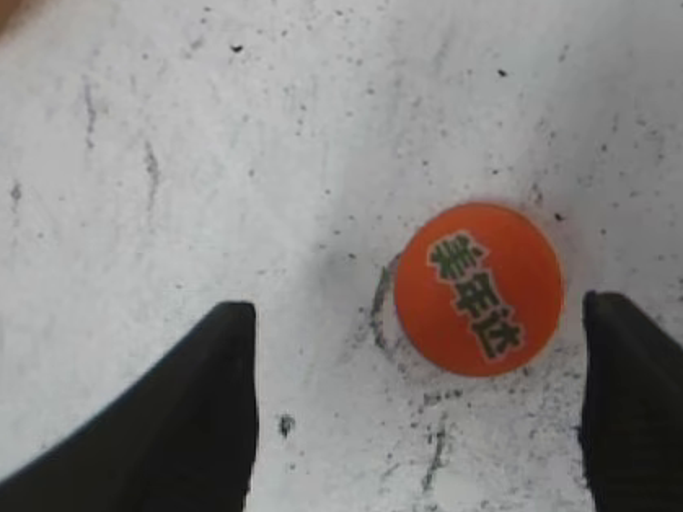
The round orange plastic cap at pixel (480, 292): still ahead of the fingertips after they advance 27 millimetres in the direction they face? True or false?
False
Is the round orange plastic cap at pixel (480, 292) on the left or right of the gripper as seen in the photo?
Right!
